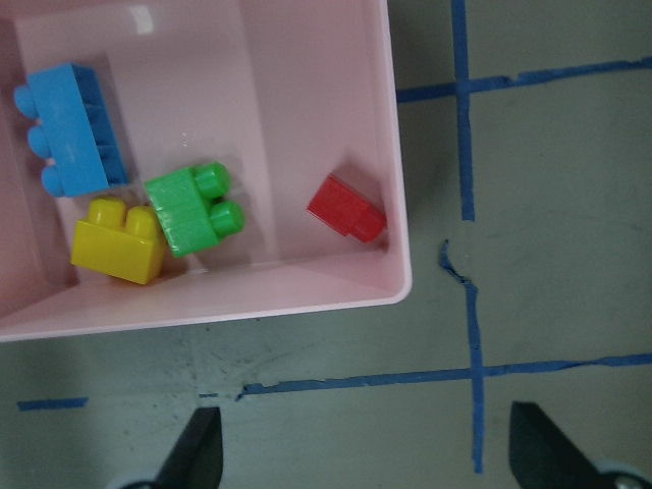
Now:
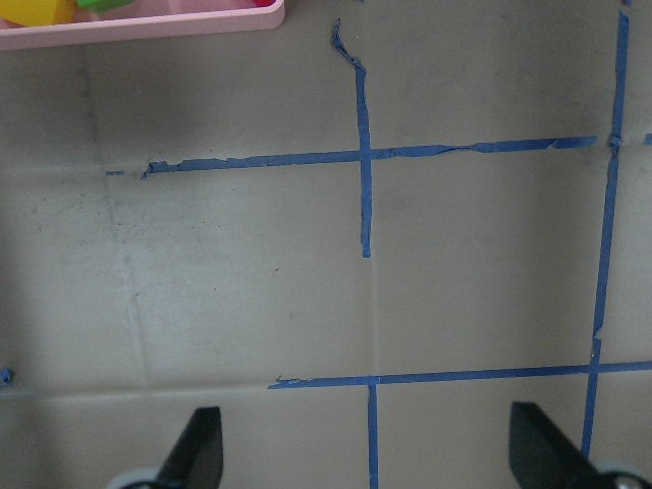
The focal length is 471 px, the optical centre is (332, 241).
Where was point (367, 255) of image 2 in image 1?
[479, 471]
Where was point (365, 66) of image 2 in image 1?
[476, 285]
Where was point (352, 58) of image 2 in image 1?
[462, 277]
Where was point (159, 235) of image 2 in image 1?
[255, 454]
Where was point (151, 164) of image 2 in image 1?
[246, 386]
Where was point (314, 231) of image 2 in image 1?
[421, 449]
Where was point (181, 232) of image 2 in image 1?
[278, 451]
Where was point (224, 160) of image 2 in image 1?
[322, 381]
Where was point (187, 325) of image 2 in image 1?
out of view
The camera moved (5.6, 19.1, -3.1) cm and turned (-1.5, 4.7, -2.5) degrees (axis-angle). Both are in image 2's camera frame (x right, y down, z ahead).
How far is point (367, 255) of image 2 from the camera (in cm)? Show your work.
Same point in image 1: (479, 471)
Lens distortion: small
With the camera's turn undone = (479, 471) rotated by (1.5, -4.7, 2.5) degrees = (427, 456)
Parallax in y = 456 - 255 = 201 px
Pixels from centre = 456 - 241 = 215 px
Depth = (focal length * move down - pixels from centre * move ahead) / parallax = (471 * 19.1 - 215 * (-3.1)) / 201 = (8996.1 - (-666.5)) / 201 = 9662.6 / 201 = 48.1 cm
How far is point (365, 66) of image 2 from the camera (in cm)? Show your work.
Same point in image 1: (476, 285)
Lens distortion: small
With the camera's turn undone = (476, 285) rotated by (1.5, -4.7, 2.5) degrees = (433, 277)
Parallax in y = 277 - 66 = 211 px
Pixels from centre = 277 - 241 = 36 px
Depth = (focal length * move down - pixels from centre * move ahead) / parallax = (471 * 19.1 - 36 * (-3.1)) / 211 = (8996.1 - (-111.6)) / 211 = 9107.7 / 211 = 43.2 cm
